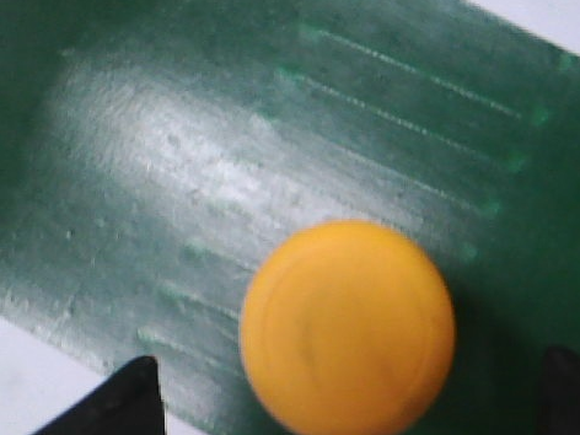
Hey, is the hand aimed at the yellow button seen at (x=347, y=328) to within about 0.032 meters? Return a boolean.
true
